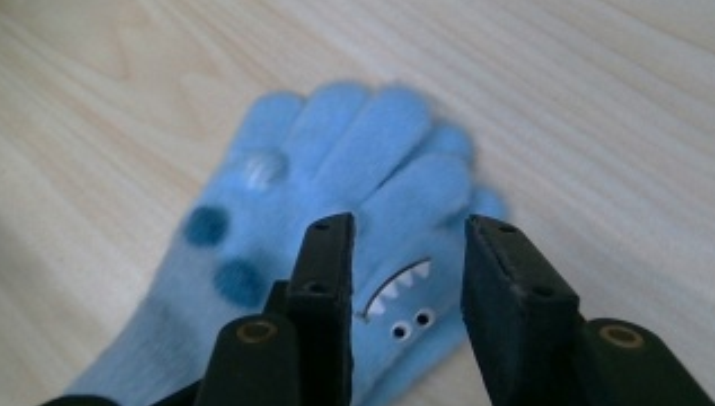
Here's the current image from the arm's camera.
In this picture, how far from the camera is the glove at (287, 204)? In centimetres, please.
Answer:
14.5cm
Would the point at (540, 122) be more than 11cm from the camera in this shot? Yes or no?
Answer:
Yes
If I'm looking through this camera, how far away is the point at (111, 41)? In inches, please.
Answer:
7.5in
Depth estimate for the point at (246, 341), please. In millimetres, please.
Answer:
68mm
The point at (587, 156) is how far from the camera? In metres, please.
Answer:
0.147m
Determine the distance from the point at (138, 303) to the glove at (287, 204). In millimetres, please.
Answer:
67mm
